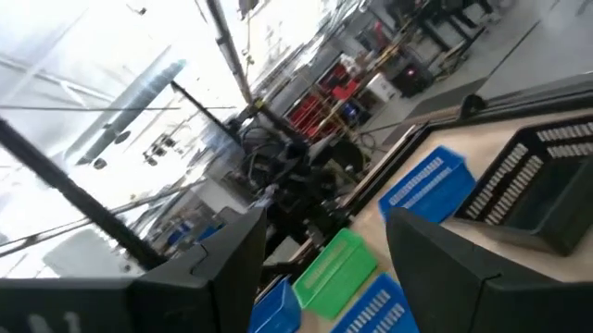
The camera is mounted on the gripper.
The distance between the lens and point <132, 212> is 369 centimeters.
Straight-line distance, point <412, 238> to point <156, 166>: 408 centimeters.
The estimated distance from point <132, 212> to point <303, 309> is 373 centimeters.
Looking through the camera, point <490, 292> is about 6 centimeters away.
